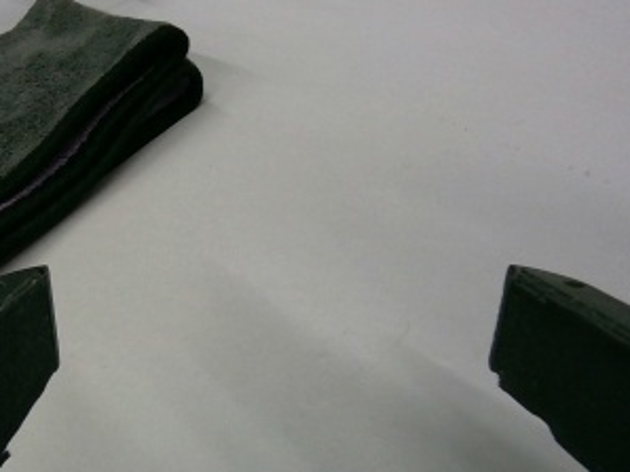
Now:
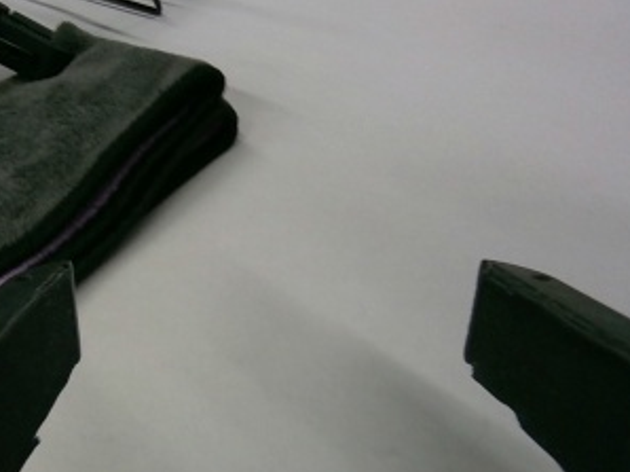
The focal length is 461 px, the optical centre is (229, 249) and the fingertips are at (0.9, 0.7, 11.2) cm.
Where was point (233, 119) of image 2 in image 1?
[199, 79]
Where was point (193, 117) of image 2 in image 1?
[158, 74]
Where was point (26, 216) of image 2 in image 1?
[1, 165]
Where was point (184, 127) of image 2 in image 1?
[152, 85]
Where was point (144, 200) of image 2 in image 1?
[112, 149]
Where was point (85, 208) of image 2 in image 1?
[57, 158]
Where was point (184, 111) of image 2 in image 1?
[151, 69]
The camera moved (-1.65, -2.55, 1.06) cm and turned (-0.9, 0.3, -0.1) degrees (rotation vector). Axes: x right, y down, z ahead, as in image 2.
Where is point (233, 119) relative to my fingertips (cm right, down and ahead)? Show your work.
Match in image 1: (199, 79)
Lens distortion: small
Corrected for the turn = (199, 79) rotated by (0.9, -0.3, 0.1) degrees = (197, 71)
Shift in y = 71 - 119 = -48 px
Pixels from centre = 71 - 249 = -178 px
Depth = (focal length × move down - pixels from centre × move ahead) / shift = (461 × (-2.55) - (-178) × 1.06) / (-48) = (-1175.55 - (-188.68)) / (-48) = -986.87 / (-48) = 20.6 cm
Right of the camera = (x - centre x) × depth / focal length = (233 - 229) × 20.6 / 461 = 0.2 cm
Down from the camera = (y - centre y) × depth / focal length = (119 - 249) × 20.6 / 461 = -5.8 cm
From the fingertips = (right, down, depth) - fingertips = (0.2, -5.8, 20.6) - (0.9, 0.7, 11.2) = (-0.7, -6.5, 9.4) cm
Between the fingers? no
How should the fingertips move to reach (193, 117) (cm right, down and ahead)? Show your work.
Match in image 1: (158, 74)
Lens distortion: small
Corrected for the turn = (158, 74) rotated by (0.9, -0.3, 0.1) degrees = (155, 65)
Shift in y = 65 - 117 = -52 px
Pixels from centre = 65 - 249 = -184 px
Depth = (focal length × move down - pixels from centre × move ahead) / shift = (461 × (-2.55) - (-184) × 1.06) / (-52) = (-1175.55 - (-195.04)) / (-52) = -980.51 / (-52) = 18.9 cm
Right of the camera = (x - centre x) × depth / focal length = (193 - 229) × 18.9 / 461 = -1.5 cm
Down from the camera = (y - centre y) × depth / focal length = (117 - 249) × 18.9 / 461 = -5.4 cm
From the fingertips = (right, down, depth) - fingertips = (-1.5, -5.4, 18.9) - (0.9, 0.7, 11.2) = (-2.4, -6.1, 7.7) cm
Between the fingers? no
